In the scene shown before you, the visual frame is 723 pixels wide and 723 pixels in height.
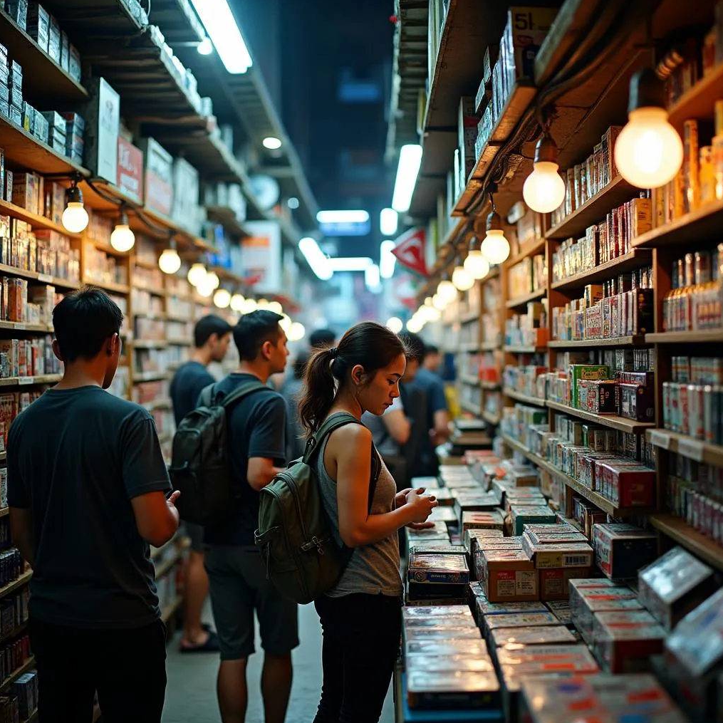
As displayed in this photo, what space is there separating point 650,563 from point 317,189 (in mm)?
19767

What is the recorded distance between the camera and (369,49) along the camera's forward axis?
15.4 m

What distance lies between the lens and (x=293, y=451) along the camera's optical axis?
12.4 feet

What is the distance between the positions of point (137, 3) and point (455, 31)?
78.7 inches

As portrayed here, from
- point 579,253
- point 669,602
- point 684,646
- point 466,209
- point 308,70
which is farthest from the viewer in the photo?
point 308,70

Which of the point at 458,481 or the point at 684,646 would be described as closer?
the point at 684,646

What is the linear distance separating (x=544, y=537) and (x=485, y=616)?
0.49 m

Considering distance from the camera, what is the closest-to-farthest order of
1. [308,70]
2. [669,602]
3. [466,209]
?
[669,602]
[466,209]
[308,70]

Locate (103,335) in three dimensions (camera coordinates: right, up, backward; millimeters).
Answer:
(-936, 93, -2353)

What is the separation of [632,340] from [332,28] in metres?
14.1

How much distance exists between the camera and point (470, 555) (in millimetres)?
3102

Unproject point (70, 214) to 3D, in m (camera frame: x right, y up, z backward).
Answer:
(-1.70, 0.86, -3.79)

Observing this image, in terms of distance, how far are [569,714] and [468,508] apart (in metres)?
2.09

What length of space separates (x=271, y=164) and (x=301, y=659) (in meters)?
8.71

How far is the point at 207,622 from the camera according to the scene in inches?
215

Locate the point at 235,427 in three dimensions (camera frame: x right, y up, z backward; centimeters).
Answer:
(-65, -34, -335)

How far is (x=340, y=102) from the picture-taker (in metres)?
17.6

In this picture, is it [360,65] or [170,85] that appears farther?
[360,65]

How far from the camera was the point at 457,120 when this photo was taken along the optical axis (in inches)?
165

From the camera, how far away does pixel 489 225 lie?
368 cm

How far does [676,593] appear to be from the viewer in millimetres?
1965

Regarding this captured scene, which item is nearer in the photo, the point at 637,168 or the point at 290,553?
the point at 637,168

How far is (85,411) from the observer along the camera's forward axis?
7.37 ft
